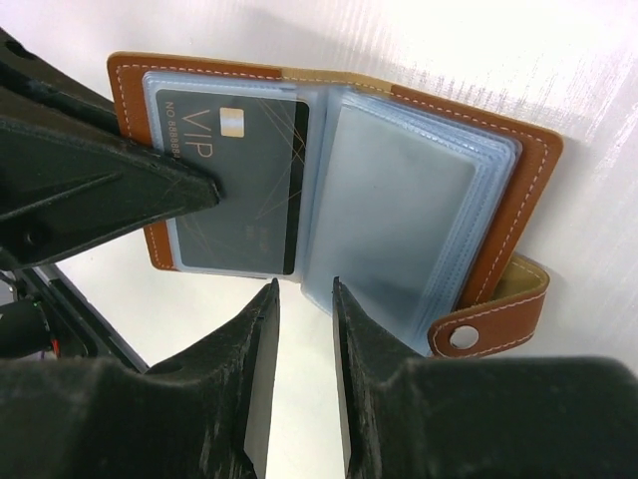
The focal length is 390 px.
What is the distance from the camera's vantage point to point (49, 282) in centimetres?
42.5

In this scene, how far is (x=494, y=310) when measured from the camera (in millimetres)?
126

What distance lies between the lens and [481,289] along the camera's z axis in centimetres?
13.7

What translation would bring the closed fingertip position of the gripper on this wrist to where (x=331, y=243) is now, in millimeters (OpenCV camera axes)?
(10, -19, 17)

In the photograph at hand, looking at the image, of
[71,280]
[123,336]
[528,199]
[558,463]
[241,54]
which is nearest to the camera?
[558,463]

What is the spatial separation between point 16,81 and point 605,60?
18.8 centimetres

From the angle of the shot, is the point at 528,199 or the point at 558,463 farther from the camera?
the point at 528,199

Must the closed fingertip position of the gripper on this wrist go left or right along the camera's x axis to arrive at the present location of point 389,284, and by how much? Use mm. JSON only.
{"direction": "right", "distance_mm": 32}

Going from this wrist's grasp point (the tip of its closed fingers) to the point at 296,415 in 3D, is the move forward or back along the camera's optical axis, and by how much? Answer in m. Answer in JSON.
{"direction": "forward", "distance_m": 0.083}

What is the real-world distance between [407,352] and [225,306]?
18.4 cm

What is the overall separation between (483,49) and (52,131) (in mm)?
148

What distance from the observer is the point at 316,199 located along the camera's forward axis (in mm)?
167

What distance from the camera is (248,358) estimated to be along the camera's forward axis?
0.09 m

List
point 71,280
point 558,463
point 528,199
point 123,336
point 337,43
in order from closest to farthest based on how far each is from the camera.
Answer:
1. point 558,463
2. point 528,199
3. point 337,43
4. point 123,336
5. point 71,280

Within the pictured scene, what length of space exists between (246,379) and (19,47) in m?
0.15

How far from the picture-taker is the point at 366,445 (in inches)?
2.41

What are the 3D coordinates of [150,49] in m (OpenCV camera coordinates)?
(-0.106, -0.118, 0.239)

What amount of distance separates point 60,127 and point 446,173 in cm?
12.9

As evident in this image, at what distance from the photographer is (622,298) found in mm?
123

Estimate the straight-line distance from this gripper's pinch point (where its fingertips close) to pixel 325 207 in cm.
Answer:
3.6

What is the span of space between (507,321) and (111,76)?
159 millimetres

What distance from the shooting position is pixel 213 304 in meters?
0.26

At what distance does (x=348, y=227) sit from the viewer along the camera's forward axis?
6.12 inches

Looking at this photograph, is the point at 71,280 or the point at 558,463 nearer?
the point at 558,463

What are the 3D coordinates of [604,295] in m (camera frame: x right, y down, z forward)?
(0.092, 0.018, 0.126)

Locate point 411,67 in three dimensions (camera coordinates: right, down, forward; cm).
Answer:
(3.4, -6.6, 14.7)

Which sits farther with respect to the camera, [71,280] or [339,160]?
[71,280]
